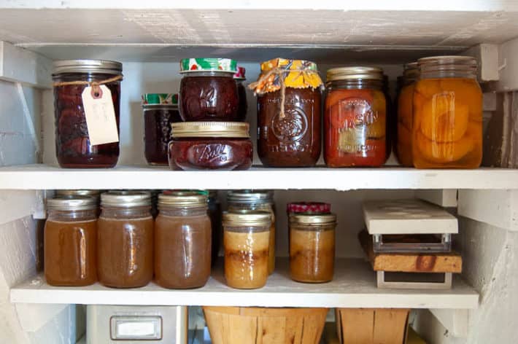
<question>How far off is pixel (239, 169) from whoever took this picture? Measure in feet.</question>
<answer>Around 4.2 feet.</answer>
<question>What's the distance between the red jam jar near (75, 112) and the jar with embossed glass near (288, 113)? Measure in feet.</question>
<answer>Just about 1.1 feet.</answer>
<question>How far away does the jar with embossed glass near (288, 113) sit from the point where this was shot? Measure in feet.</question>
<answer>Roughly 4.3 feet from the viewpoint.</answer>
<question>Checking: how far is pixel (424, 112) from the white painted plank near (273, 294)? Measure in feet.</question>
<answer>1.2 feet</answer>
<question>Work out how far the white painted plank near (273, 294) is from the camera's viewpoint. Measure in feet.</question>
<answer>Roughly 4.3 feet from the viewpoint.</answer>
